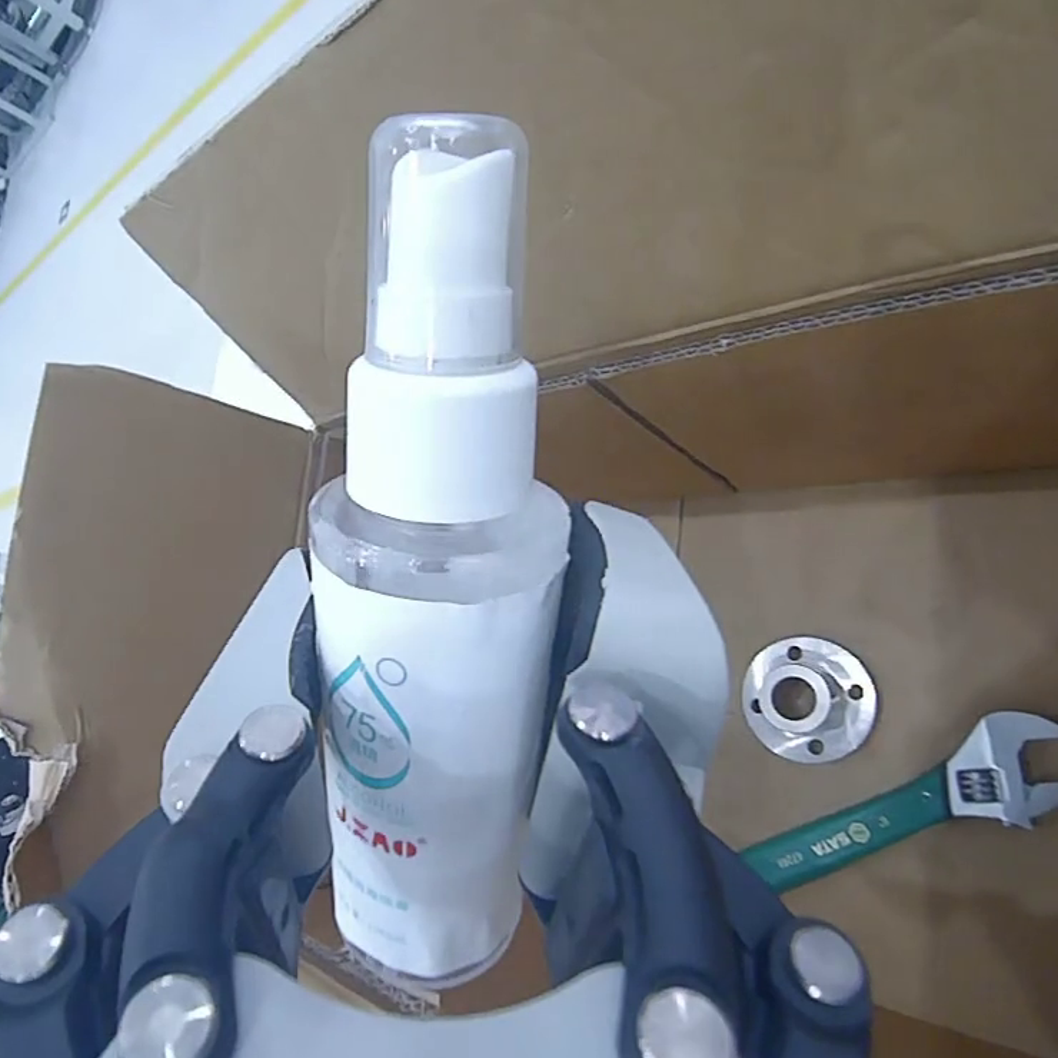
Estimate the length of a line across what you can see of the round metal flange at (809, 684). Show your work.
Actual size ≈ 5.7 cm
Opposite edges: (809, 636), (809, 764)
Size in the image = 764 − 636 = 128 px
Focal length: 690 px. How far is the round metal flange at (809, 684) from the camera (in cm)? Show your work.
Distance from the camera = focal length × actual size / size in the image = 690 × 5.7 / 128 = 30.7 cm
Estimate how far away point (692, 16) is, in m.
0.14
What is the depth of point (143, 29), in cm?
320.5
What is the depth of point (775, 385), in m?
0.22
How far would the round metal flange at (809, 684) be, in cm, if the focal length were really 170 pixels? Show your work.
Distance from the camera = focal length × actual size / size in the image = 170 × 5.7 / 128 = 7.6 cm
